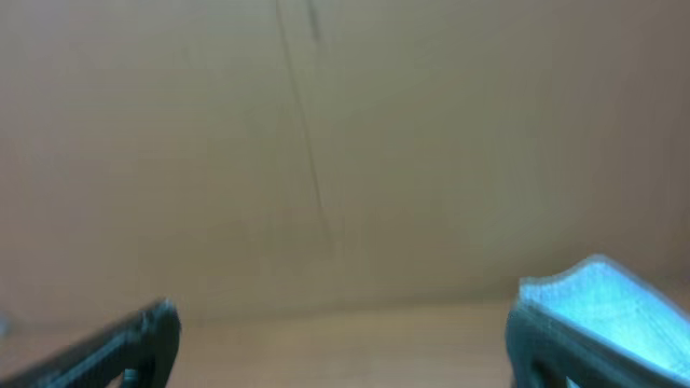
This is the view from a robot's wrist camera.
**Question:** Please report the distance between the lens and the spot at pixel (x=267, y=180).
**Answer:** 62.2 centimetres from the camera.

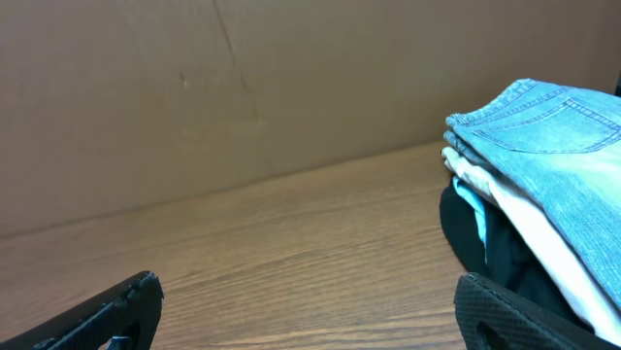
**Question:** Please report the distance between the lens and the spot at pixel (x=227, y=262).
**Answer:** 43.9 centimetres from the camera.

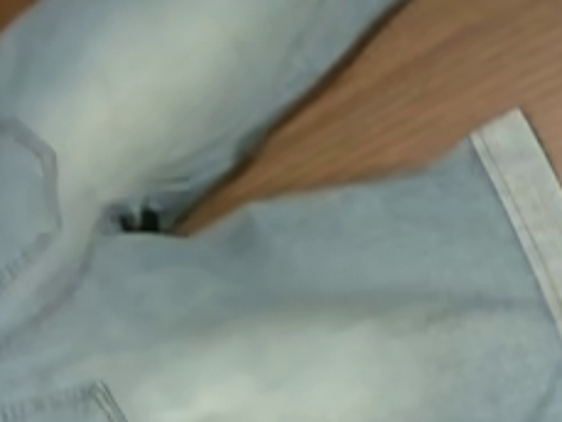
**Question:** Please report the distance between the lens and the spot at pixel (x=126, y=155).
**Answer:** 60.8 centimetres from the camera.

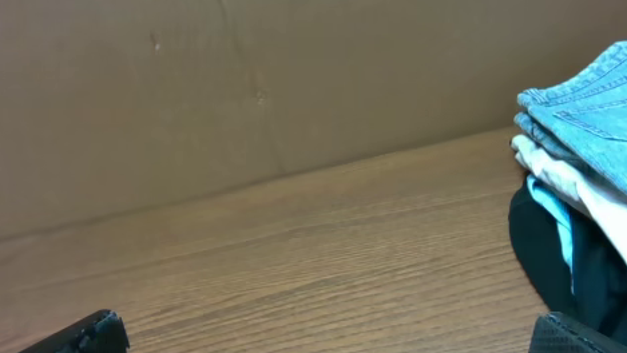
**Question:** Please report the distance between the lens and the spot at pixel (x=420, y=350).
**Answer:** 31.1 centimetres from the camera.

